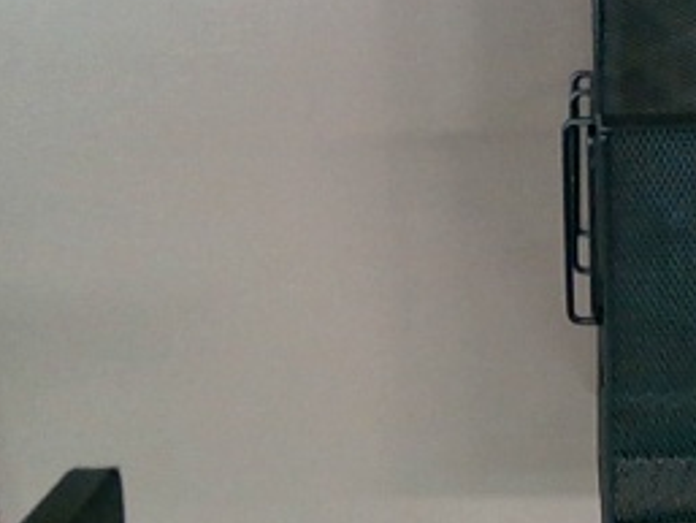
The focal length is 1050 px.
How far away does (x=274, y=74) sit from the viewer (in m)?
0.58

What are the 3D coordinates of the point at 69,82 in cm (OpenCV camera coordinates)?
(-15.2, -10.0, 60.0)

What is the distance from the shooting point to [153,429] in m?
0.66

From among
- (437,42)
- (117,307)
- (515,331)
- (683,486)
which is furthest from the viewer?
(117,307)

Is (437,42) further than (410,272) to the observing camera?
No

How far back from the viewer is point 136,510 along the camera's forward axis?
2.224 ft

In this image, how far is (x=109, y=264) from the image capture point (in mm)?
630

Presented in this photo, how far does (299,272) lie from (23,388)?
183mm

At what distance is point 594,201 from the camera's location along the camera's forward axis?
42.2cm

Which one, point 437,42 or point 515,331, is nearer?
point 437,42

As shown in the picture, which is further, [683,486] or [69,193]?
[69,193]

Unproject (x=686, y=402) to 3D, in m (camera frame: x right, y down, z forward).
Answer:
(0.192, 0.080, 0.588)

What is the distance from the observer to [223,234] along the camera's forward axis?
612mm

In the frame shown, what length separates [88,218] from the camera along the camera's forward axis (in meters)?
0.62

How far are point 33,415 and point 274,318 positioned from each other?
16.0 centimetres

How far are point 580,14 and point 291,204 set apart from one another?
192 mm

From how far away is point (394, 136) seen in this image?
57.6cm

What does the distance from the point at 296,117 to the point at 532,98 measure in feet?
0.43

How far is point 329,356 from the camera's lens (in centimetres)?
62.4

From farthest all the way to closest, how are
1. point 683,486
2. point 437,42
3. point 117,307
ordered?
point 117,307, point 437,42, point 683,486

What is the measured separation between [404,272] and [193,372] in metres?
0.14

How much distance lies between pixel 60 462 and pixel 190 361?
4.15 inches

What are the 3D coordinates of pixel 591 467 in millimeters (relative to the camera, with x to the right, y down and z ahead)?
(143, 119, 617)
